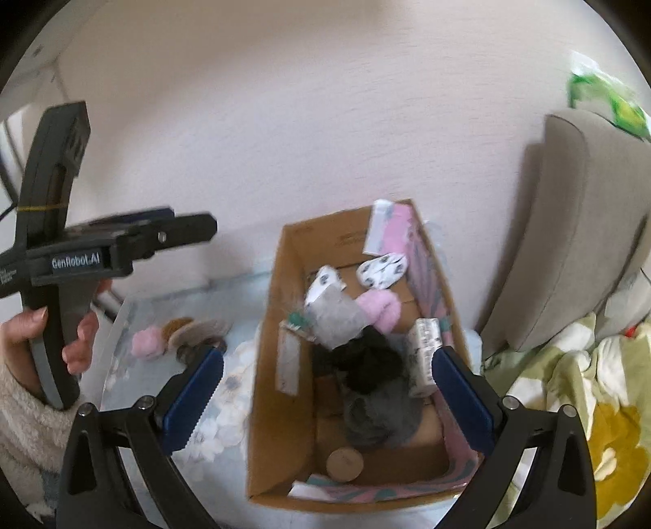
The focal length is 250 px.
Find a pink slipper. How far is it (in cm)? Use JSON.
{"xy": [380, 311], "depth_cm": 25.9}
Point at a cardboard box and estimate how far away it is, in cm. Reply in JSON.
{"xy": [281, 411], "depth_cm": 18.0}
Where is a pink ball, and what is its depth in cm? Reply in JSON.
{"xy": [147, 344], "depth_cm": 34.8}
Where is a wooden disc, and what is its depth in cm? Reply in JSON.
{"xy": [345, 464], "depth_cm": 17.0}
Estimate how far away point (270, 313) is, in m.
0.220
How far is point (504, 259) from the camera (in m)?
0.399
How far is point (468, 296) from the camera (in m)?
0.474
